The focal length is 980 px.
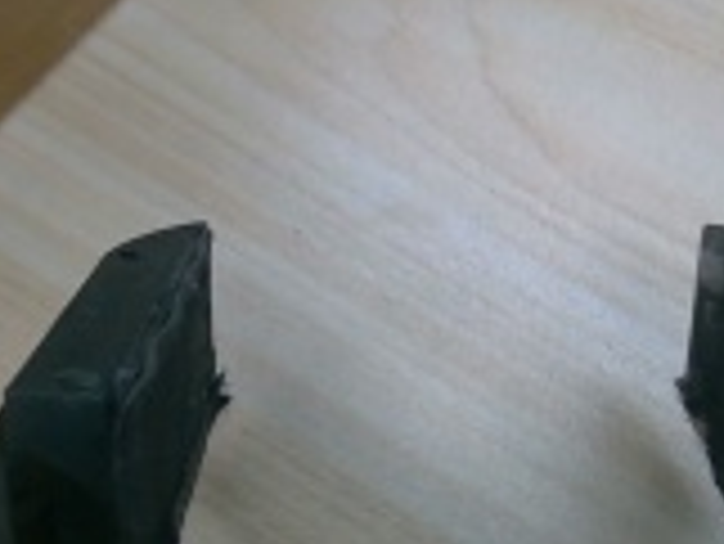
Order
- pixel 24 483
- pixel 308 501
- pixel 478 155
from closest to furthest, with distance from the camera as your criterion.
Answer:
pixel 24 483 → pixel 308 501 → pixel 478 155

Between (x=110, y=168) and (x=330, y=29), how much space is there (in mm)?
38

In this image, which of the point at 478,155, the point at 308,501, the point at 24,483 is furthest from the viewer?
the point at 478,155

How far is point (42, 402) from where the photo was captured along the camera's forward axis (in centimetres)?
6.7

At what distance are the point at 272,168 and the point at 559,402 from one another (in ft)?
0.16

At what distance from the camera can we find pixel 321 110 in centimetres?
13.6

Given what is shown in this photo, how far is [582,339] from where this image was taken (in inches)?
4.76

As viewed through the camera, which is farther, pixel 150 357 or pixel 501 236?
pixel 501 236

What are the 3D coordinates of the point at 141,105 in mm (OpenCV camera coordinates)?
(-31, -24, 137)

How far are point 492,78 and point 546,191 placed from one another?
0.065 ft

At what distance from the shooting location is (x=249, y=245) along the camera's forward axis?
127 millimetres

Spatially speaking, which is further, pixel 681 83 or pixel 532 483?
pixel 681 83

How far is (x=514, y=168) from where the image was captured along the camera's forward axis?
0.13m

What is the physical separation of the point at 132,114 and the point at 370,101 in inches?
1.32

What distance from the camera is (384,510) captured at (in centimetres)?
11.2

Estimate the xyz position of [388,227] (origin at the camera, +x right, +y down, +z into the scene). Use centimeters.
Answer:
(0.4, -0.6, 12.8)

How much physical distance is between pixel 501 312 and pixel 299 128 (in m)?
0.04

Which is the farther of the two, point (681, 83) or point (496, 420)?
point (681, 83)

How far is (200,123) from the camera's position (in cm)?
13.6

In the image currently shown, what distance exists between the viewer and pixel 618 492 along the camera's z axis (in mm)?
113

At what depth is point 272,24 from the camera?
0.14 meters

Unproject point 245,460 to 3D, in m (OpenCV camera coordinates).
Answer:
(-0.014, 0.022, 0.115)

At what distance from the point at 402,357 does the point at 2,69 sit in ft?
0.22
